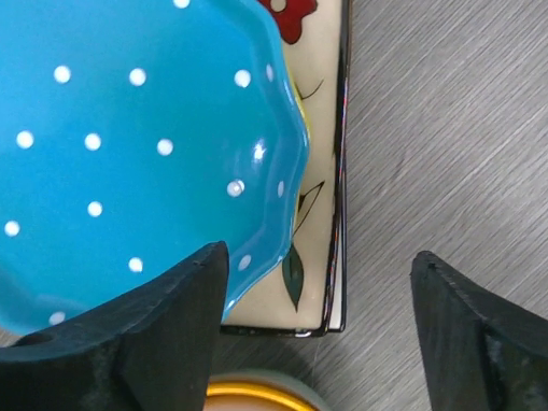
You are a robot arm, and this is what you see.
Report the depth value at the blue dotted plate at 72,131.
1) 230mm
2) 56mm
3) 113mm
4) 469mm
1
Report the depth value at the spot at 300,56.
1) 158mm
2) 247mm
2
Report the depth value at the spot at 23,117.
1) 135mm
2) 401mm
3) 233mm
3
